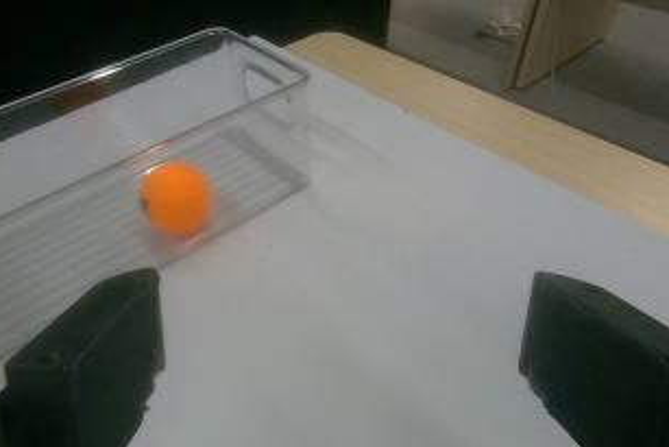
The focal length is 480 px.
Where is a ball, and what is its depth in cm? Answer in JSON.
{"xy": [175, 197], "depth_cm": 26.1}
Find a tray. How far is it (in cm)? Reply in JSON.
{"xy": [57, 142], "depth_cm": 28.6}
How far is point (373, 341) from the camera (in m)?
0.23
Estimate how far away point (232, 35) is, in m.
0.31
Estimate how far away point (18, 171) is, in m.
0.28
